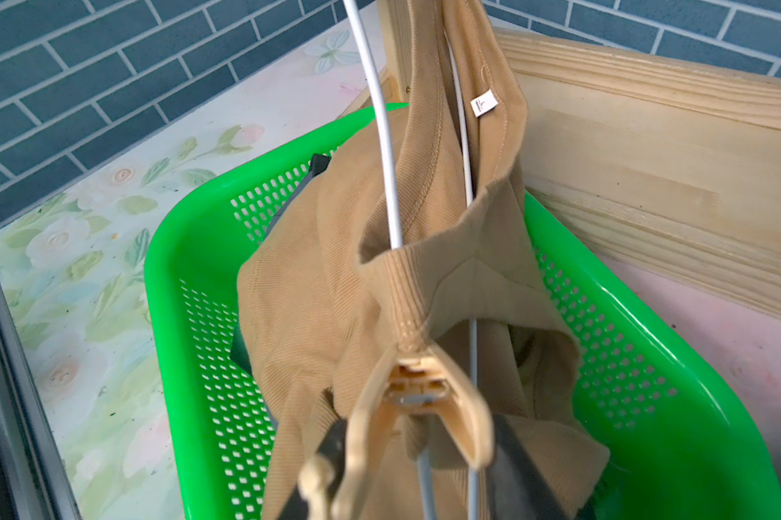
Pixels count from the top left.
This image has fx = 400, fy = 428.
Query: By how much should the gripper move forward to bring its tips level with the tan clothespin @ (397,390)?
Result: 0.6 centimeters
